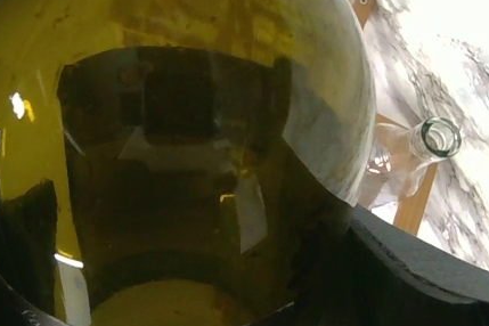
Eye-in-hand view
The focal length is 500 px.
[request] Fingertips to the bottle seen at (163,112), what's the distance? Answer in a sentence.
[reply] The distance separating the bottle seen at (163,112) from the fingertips is 8.3 cm.
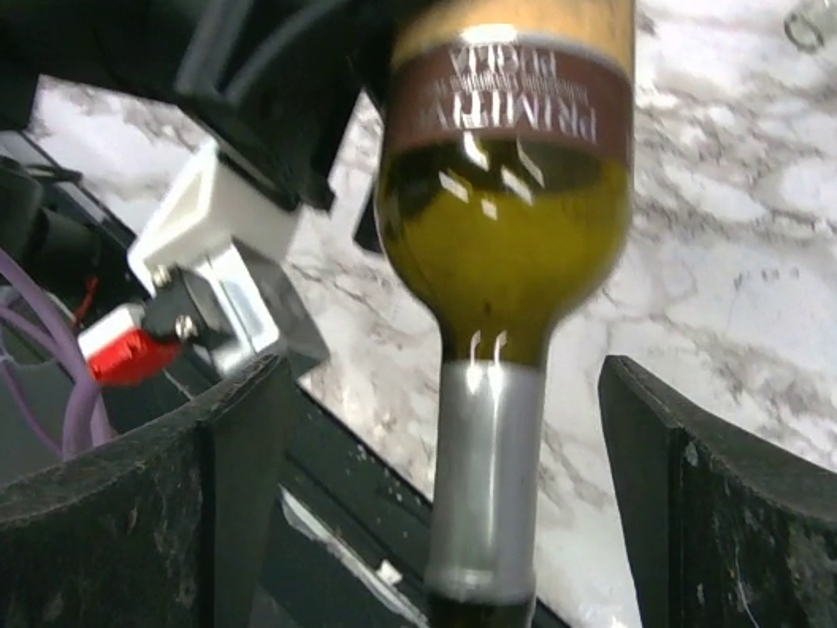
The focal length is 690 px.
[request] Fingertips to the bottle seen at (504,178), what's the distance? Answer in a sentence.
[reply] The distance separating the bottle seen at (504,178) from the fingertips is 5.0 cm.
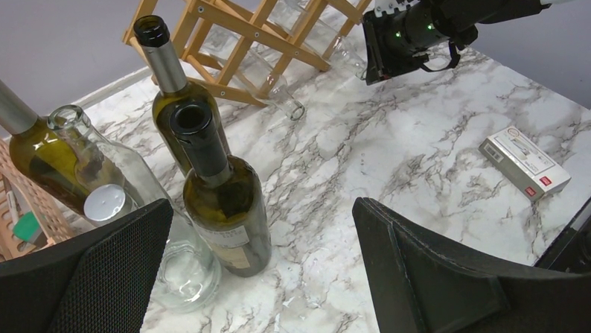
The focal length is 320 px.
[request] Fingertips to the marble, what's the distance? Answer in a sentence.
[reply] The distance separating the marble from the fingertips is 44.2 cm.
